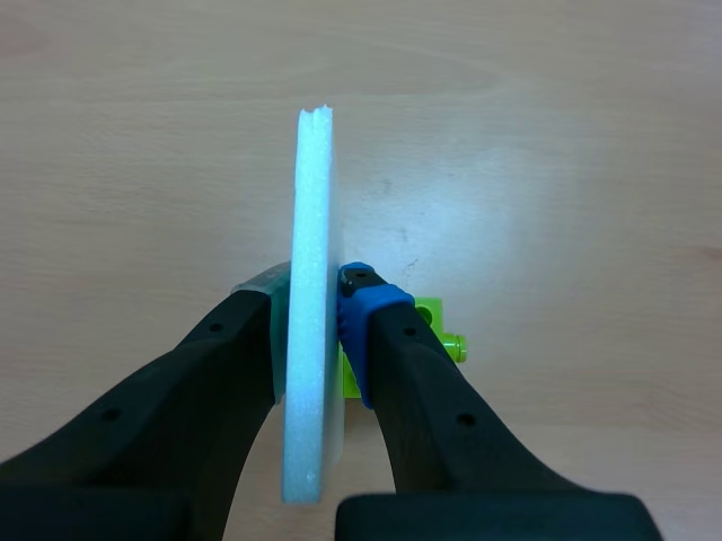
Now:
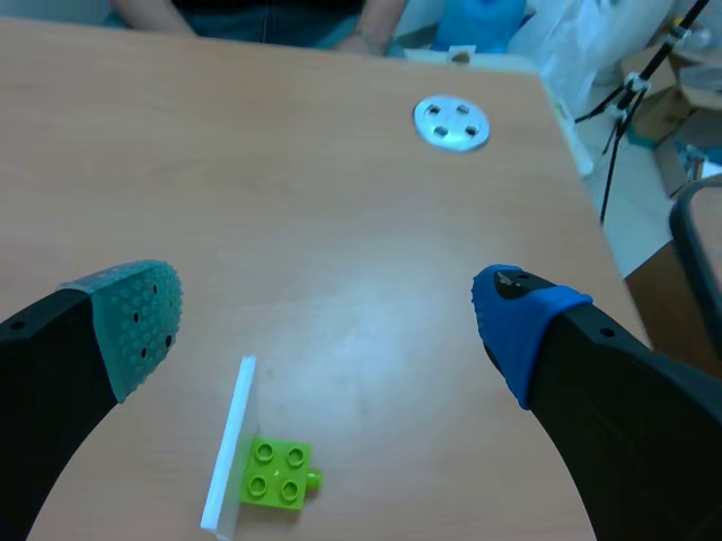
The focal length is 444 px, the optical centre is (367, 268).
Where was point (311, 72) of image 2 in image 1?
out of view
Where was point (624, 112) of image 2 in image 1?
out of view
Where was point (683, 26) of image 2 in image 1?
out of view
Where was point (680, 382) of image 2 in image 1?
on the gripper
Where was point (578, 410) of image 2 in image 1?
on the gripper
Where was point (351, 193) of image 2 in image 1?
out of view
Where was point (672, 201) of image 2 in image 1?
out of view
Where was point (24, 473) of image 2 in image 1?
on the gripper
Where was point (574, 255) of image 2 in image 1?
out of view
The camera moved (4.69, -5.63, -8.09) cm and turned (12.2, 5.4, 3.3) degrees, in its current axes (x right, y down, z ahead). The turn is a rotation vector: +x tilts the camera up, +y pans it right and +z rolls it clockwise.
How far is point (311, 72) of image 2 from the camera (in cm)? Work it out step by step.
Same point in image 1: out of view, so can't triangulate
Estimated depth ≈ 42.9 cm
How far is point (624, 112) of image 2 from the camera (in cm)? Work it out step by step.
Same point in image 1: out of view, so can't triangulate
Estimated depth ≈ 126.0 cm
